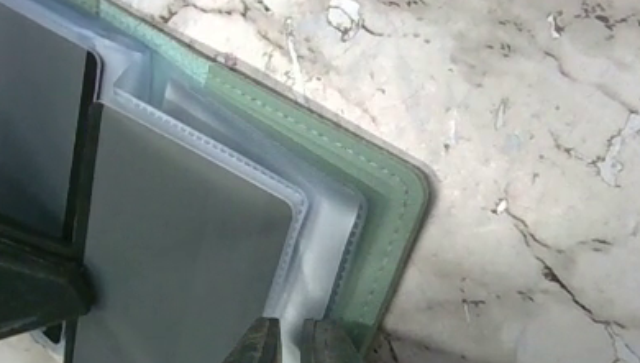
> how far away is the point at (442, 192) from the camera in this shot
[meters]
0.134 meters
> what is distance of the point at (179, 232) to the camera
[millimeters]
166 millimeters
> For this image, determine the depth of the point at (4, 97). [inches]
7.8 inches
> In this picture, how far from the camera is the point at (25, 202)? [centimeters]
19.9 centimeters
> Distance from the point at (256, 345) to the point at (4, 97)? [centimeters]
11.9 centimeters
